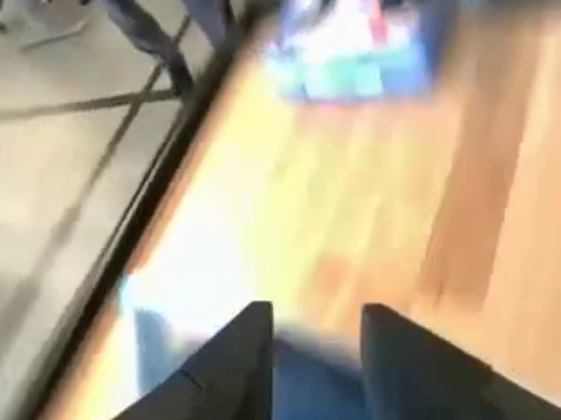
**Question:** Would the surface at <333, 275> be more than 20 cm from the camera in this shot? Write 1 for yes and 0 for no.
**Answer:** 1

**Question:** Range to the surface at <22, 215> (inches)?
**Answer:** 100.2 in or so.

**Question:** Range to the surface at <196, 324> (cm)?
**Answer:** It's 41.5 cm away.

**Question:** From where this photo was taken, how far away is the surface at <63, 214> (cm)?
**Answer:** About 237.0 cm.

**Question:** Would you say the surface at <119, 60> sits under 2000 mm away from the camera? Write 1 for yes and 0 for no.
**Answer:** 0

